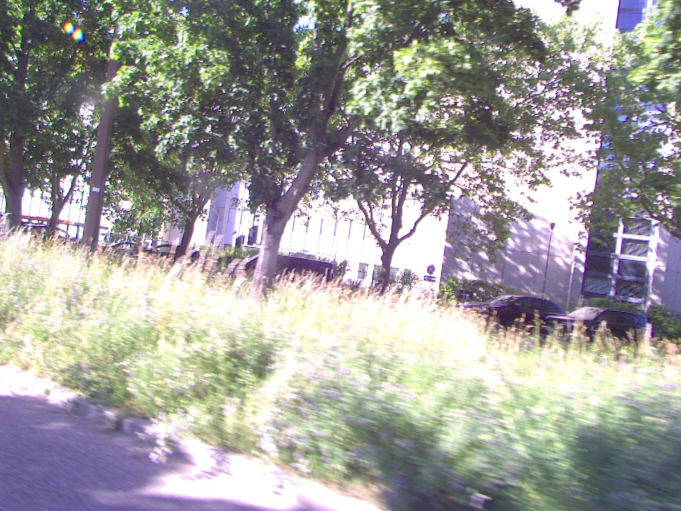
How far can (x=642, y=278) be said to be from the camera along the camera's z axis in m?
30.5

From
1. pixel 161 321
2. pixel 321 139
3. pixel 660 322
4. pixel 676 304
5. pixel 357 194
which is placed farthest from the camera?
pixel 676 304

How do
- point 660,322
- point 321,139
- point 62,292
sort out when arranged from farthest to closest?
1. point 660,322
2. point 321,139
3. point 62,292

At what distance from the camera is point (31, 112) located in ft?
54.8

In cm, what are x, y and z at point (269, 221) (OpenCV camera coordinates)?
(-176, -82, 1395)

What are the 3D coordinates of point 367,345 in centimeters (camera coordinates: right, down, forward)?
(29, 92, 601)

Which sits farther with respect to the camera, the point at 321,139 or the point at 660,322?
the point at 660,322

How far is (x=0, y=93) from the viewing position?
51.6ft

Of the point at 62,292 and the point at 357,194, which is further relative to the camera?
the point at 357,194

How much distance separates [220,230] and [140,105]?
197ft

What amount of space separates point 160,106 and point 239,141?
2.48 metres

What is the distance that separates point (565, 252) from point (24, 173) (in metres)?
27.2

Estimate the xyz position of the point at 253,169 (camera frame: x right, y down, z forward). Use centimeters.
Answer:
(-232, -220, 1502)

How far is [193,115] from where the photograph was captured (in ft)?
46.4

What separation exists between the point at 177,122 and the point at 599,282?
25.3m

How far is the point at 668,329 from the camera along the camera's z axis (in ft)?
85.5

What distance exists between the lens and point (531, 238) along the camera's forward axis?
32952 millimetres

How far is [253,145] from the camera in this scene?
1340 cm

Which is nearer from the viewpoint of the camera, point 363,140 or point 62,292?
point 62,292

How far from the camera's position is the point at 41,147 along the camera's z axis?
1957cm

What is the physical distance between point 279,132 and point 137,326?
1181 centimetres

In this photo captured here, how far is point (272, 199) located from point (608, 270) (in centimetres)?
2389

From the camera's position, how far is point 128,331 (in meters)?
5.51
